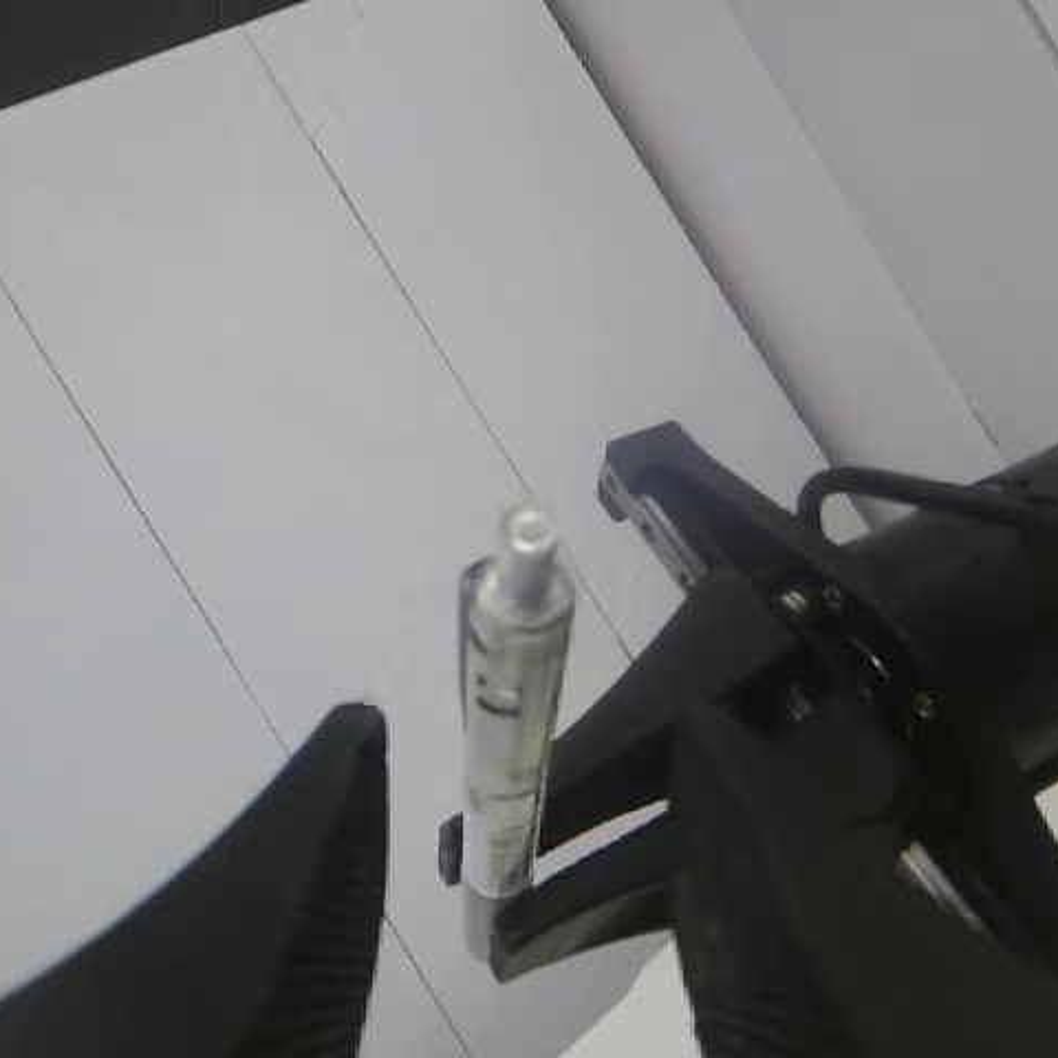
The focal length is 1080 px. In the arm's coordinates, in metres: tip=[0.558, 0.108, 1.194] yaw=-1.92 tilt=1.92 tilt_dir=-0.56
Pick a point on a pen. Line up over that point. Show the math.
Pen: at (510, 715)
Going straight down, the gripper lands at: (527, 779)
Offset right in the image ~ 0.002 m
Offset up in the image ~ 0.002 m
Image right, in the arm's axes = (cos(yaw), sin(yaw)) = (cos(-1.92), sin(-1.92)) = (-0.342, -0.940)
Image up, in the arm's axes = (-sin(yaw), cos(yaw)) = (0.940, -0.342)
Move = offset right * image right + offset up * image up = 0.002 * (-0.342, -0.940) + 0.002 * (0.940, -0.342) = (0.001, -0.003) m
New position = tip + move = (0.558, 0.108) + (0.001, -0.003) = (0.559, 0.105) m
Length of the move = sqrt(0.001**2 + (-0.003)**2) = 0.003 m
Lined up to begin with (within 0.02 m)? 0.003 < 0.02, so yes
